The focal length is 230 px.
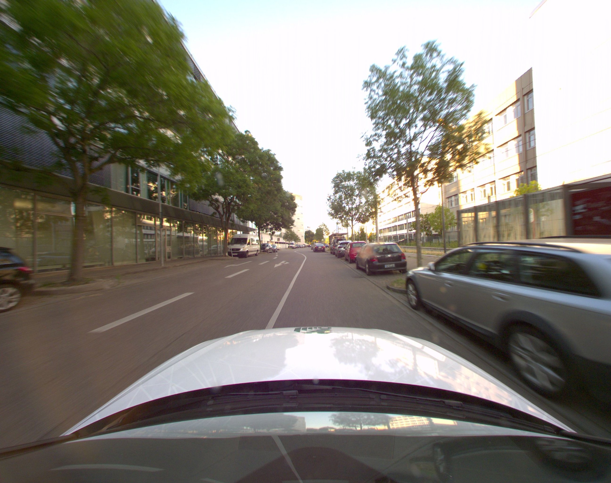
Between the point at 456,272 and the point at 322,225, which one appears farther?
the point at 322,225

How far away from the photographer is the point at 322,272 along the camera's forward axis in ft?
37.8

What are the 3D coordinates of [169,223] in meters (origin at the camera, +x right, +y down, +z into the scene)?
(-11.64, -1.34, 18.98)

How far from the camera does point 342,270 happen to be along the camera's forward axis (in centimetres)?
1241

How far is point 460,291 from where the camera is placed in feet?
10.9

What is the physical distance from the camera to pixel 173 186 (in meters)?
8.92

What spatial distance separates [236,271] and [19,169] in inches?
320

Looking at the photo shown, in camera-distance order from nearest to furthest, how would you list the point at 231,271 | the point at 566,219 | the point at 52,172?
1. the point at 566,219
2. the point at 52,172
3. the point at 231,271

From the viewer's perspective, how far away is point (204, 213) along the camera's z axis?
24.9 meters

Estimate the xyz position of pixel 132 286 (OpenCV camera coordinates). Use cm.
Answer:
(-633, 165, 818)

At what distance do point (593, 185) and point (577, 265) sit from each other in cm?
753

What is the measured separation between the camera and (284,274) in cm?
1098

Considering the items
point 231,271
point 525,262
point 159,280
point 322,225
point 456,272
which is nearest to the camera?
point 525,262

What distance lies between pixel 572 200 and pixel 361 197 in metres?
15.4

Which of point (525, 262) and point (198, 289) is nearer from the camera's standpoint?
point (525, 262)

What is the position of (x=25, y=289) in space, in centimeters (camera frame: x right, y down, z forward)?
(-694, 119, 558)

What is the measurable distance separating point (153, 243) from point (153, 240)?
194 mm

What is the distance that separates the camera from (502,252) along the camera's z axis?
2.96m

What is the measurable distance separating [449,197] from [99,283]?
5294 centimetres

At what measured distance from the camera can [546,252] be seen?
2.36 metres

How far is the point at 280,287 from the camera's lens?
25.5ft

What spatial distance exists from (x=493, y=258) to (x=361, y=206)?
50.2 ft
